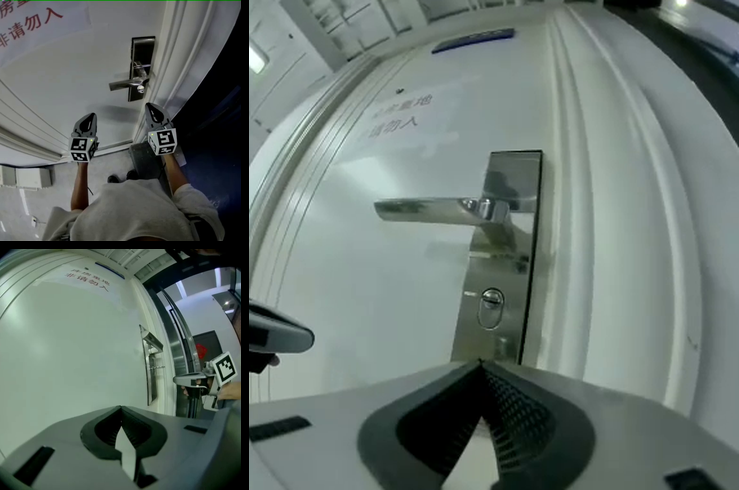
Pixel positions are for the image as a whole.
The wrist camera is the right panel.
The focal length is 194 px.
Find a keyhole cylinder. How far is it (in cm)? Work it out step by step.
Pixel: (492, 307)
Endpoints: (488, 329), (494, 289)
Span in pixels = sqrt((494 - 488)**2 + (329 - 289)**2) = 40 px
True span ~ 4.1 cm
Depth = focal length * true span / span in pixels = 194 * 4.1 / 40 = 19.9 cm
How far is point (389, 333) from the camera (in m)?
0.219
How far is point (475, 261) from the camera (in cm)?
20.8
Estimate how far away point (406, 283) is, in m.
0.231
